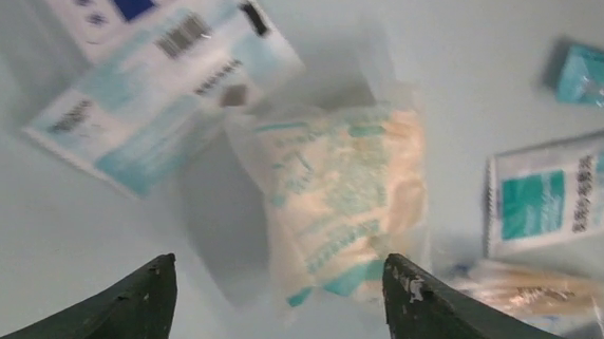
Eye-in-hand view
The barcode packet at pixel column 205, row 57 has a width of 2.2 in.
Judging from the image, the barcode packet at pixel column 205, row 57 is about 4.1 in long.
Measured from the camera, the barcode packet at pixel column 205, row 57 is 7.1 in away.
